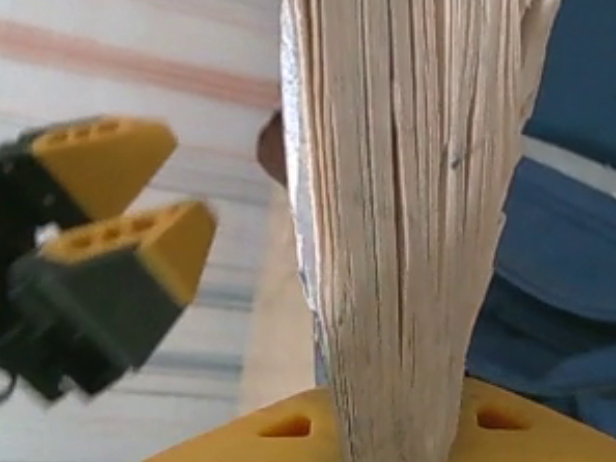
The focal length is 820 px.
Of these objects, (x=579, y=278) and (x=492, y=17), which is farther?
(x=579, y=278)

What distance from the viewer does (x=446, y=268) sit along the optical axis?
2.64 inches

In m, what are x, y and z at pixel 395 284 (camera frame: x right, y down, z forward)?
(0.007, 0.004, 0.067)

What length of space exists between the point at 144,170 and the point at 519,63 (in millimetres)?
367

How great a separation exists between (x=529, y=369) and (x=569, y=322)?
30mm

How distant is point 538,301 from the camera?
335mm

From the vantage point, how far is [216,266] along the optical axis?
2.924ft

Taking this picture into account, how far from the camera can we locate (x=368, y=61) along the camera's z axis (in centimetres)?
6.1

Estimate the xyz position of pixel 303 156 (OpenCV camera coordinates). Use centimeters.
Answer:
(0.0, -0.6, 6.6)

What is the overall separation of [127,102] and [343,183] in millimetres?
811

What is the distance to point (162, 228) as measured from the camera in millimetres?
324

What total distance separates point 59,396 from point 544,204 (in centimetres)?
21.0

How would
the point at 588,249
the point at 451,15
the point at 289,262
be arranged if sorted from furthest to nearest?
the point at 289,262, the point at 588,249, the point at 451,15

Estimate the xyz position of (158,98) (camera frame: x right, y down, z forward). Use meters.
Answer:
(-0.153, -0.138, 0.853)

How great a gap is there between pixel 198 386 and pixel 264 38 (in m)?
0.377

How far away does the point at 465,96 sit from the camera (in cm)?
6.3

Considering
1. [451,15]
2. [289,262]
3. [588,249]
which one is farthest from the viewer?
[289,262]

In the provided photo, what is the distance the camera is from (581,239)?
30.6 centimetres

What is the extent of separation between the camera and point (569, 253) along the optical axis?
0.310 meters

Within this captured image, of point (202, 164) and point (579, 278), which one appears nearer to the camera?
point (579, 278)

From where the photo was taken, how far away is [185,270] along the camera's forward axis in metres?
0.332

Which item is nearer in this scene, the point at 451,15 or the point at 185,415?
the point at 451,15
